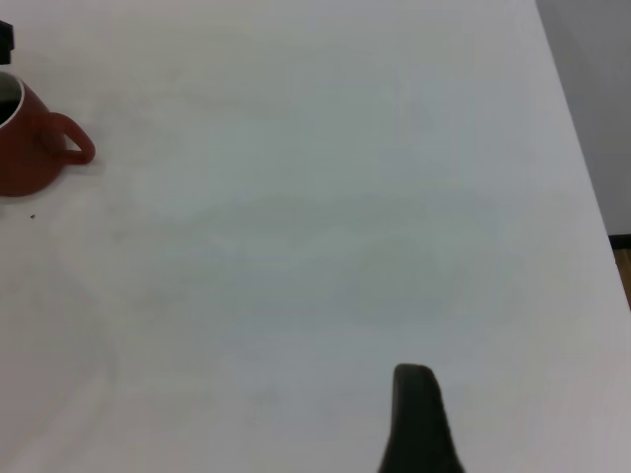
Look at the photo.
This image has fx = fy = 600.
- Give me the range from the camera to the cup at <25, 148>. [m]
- 0.524m
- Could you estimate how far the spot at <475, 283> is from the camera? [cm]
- 52.5cm
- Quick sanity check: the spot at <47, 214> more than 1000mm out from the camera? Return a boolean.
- False
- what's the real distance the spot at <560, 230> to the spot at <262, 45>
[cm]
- 36.6cm
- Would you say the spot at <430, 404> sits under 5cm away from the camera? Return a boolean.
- False
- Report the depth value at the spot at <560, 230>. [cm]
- 55.0cm
